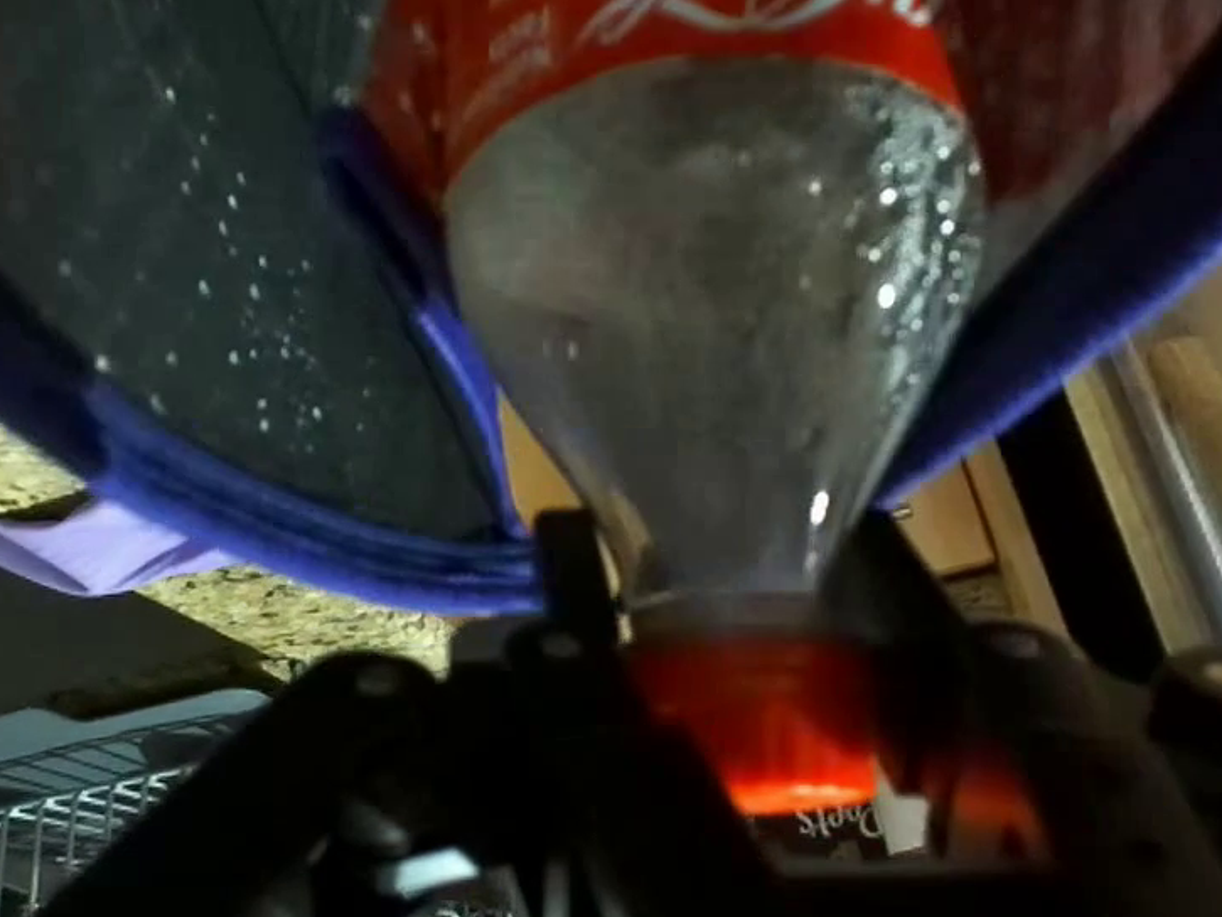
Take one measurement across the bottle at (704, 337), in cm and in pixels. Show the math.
Actual size ~ 5.3 cm
Edge pixels: (477, 337), (953, 337)
Size in the image = 953 - 477 = 476 px
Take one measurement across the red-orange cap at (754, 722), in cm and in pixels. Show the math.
Actual size ~ 1.8 cm
Edge pixels: (748, 636), (761, 814)
Size in the image = sqrt((761 - 748)**2 + (814 - 636)**2) = 178 px
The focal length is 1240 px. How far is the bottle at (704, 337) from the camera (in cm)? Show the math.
Distance = focal length * actual size / size in the image = 1240 * 5.3 / 476 = 13.8 cm
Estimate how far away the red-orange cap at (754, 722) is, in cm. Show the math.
Distance = focal length * actual size / size in the image = 1240 * 1.8 / 178 = 12.5 cm
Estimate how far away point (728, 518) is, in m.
0.135
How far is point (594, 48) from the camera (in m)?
0.133
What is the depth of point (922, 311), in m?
0.133
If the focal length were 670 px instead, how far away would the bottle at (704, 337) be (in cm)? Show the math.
Distance = focal length * actual size / size in the image = 670 * 5.3 / 476 = 7.5 cm
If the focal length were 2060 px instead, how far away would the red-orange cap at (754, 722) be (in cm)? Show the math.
Distance = focal length * actual size / size in the image = 2060 * 1.8 / 178 = 20.8 cm
